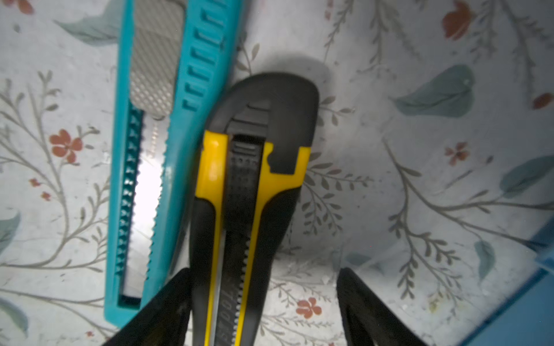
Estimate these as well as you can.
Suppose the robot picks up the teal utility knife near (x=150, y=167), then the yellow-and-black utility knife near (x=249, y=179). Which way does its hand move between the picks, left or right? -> right
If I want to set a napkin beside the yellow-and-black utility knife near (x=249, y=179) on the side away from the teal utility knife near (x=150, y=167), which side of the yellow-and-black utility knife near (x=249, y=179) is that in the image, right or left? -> right
